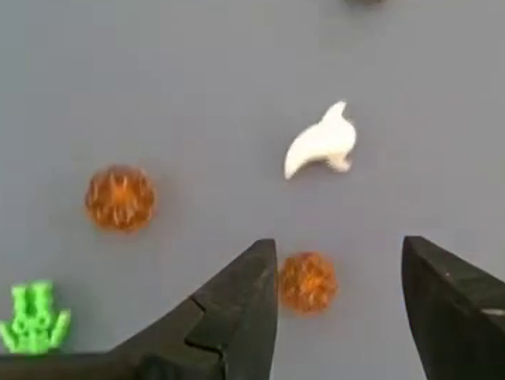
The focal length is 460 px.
Q: Measure the sideways offset of the orange pumpkin at 306,281 from the jaws. Report lengths in cm.
A: Left by 0.5 cm
Q: What advance is still needed to bring the fingertips level with the orange pumpkin at 306,281 in cm?
A: 5.0 cm
Q: Could you estimate how far the white ghost at 320,146 is from the fingertips of the gripper in cm?
A: 7.9 cm
Q: How big a vertical shift, in the gripper's own frame, aims the gripper at the orange pumpkin at 306,281 in cm?
A: Down by 3.5 cm
